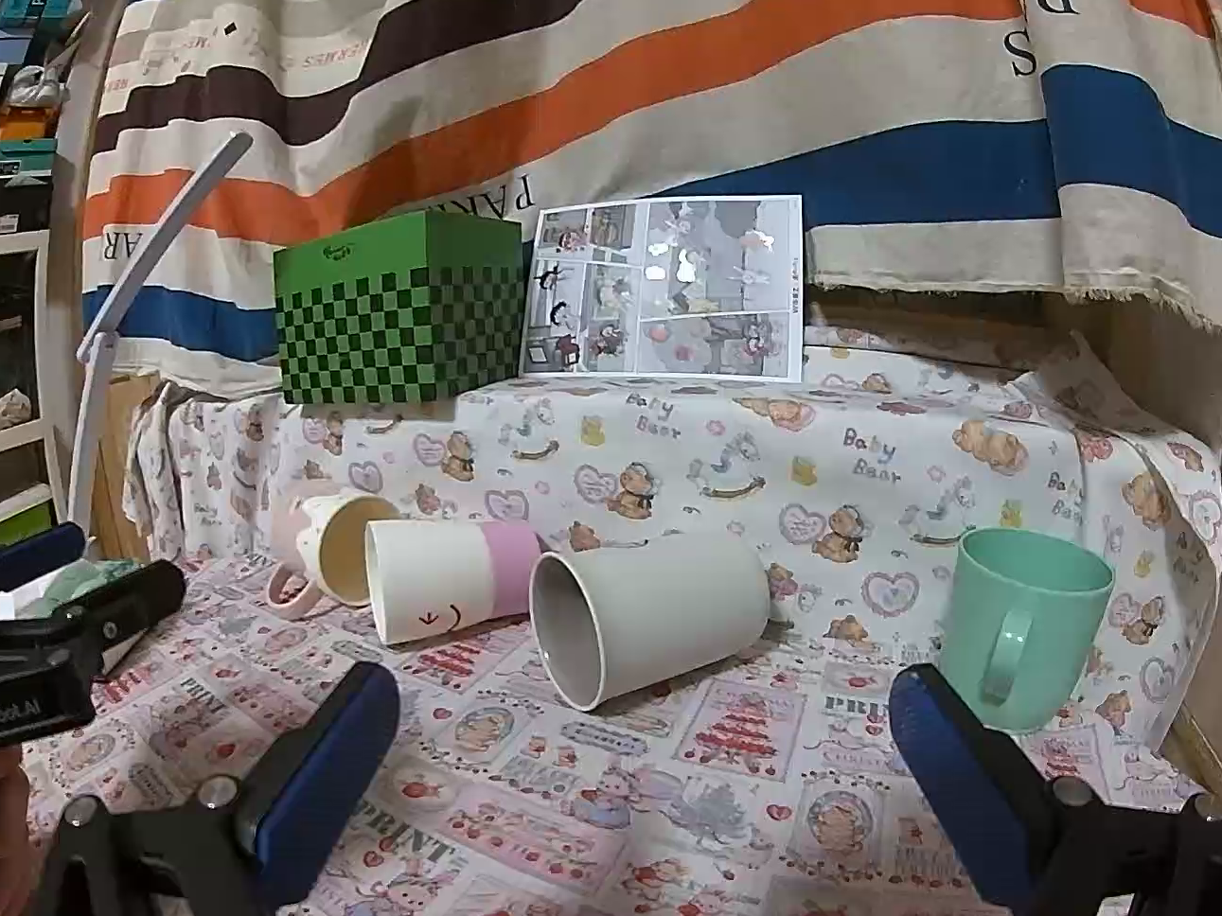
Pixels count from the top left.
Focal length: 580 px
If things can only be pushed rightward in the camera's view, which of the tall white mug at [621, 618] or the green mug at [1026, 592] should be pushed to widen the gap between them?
the green mug
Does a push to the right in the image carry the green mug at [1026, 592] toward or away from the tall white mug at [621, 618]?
away from
